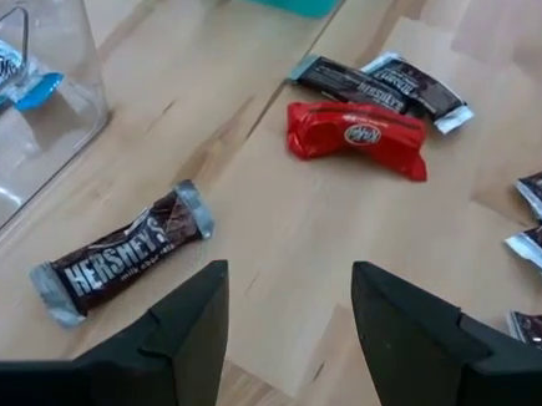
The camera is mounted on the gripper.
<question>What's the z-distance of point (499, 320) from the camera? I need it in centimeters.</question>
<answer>19.8 centimetres</answer>
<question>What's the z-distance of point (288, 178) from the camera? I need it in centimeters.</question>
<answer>23.1 centimetres</answer>
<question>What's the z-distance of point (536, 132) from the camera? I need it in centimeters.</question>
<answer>26.2 centimetres</answer>
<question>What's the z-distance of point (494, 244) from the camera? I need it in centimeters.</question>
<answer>21.9 centimetres</answer>
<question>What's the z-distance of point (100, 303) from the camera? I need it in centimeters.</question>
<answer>18.4 centimetres</answer>
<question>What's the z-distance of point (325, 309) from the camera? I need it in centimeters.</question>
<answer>19.5 centimetres</answer>
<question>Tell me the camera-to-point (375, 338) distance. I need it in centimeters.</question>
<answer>9.0 centimetres</answer>
